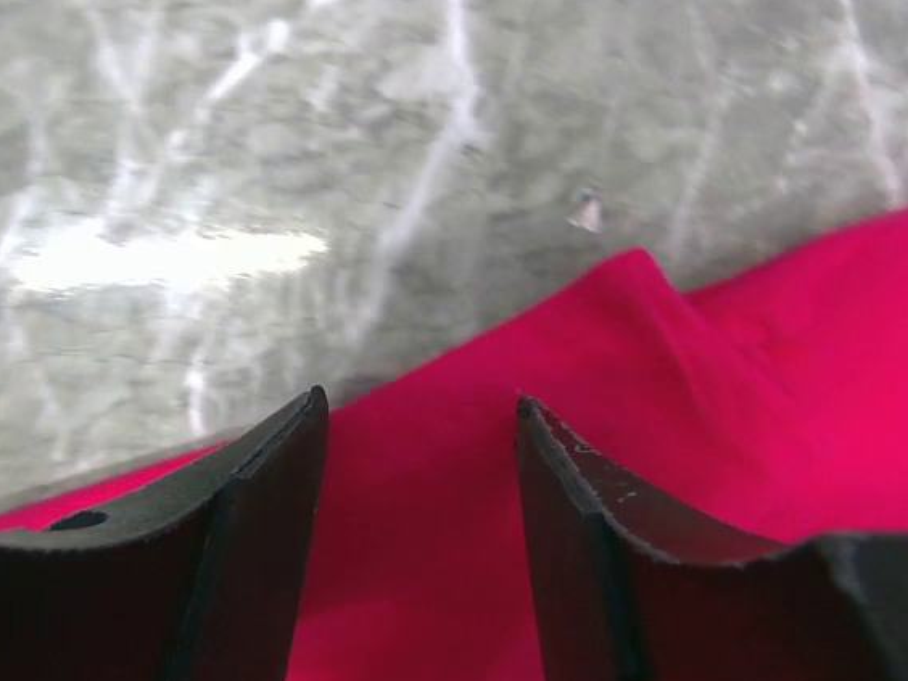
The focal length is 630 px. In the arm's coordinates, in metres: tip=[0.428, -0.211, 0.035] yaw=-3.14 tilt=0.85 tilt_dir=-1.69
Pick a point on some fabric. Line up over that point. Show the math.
Fabric: at (781, 395)
Going straight down, the gripper lands at: (415, 401)
Gap right in the picture ≈ 0.099 m
Gap up in the picture ≈ 0.002 m
Picture right, in the arm's axes = (cos(yaw), sin(yaw)) = (cos(-3.14), sin(-3.14)) = (-1.000, -0.002)
Picture up, in the arm's axes = (-sin(yaw), cos(yaw)) = (0.002, -1.000)
Move = gap right · picture right + gap up · picture up = 0.099 · (-1.000, -0.002) + 0.002 · (0.002, -1.000) = (-0.099, -0.002) m
New position = tip + move = (0.428, -0.211) + (-0.099, -0.002) = (0.329, -0.213) m
Distance to move = √((-0.099)² + (-0.002)²) = 0.099 m
Already lined up (within 0.02 m)? 0.099 ≥ 0.02, so no
